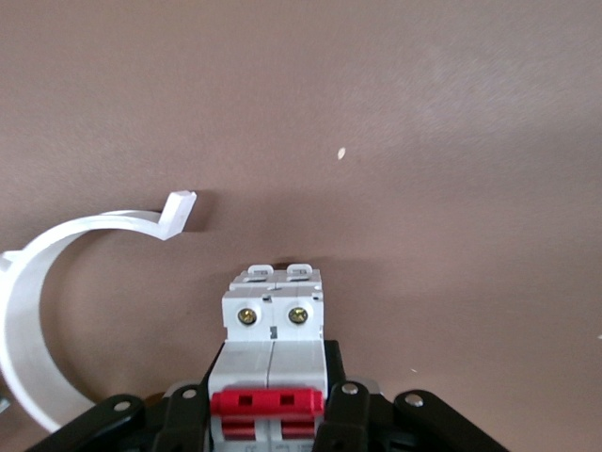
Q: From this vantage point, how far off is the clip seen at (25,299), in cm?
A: 17.4 cm
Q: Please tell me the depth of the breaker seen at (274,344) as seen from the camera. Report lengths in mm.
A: 127 mm
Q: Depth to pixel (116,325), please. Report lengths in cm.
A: 18.5 cm
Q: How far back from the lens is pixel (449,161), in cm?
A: 16.8 cm
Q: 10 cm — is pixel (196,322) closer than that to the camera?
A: Nope
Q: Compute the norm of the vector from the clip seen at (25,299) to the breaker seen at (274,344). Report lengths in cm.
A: 13.3 cm
